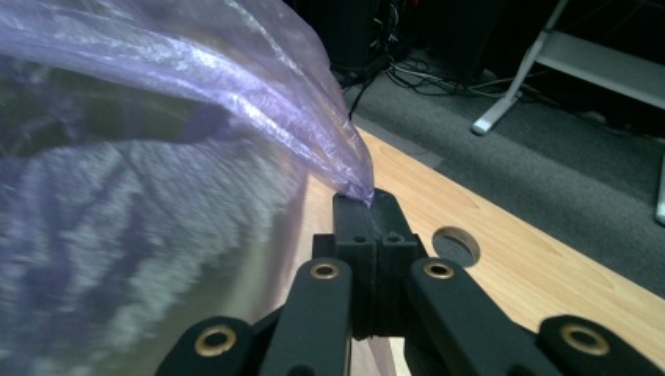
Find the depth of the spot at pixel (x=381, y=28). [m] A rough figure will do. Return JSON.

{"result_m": 1.7}

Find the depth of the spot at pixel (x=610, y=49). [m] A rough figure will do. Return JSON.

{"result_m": 1.4}

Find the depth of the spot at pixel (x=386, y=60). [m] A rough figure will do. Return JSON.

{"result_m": 1.8}

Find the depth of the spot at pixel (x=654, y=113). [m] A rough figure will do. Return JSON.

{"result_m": 1.6}

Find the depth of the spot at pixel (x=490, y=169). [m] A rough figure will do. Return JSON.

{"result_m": 1.4}

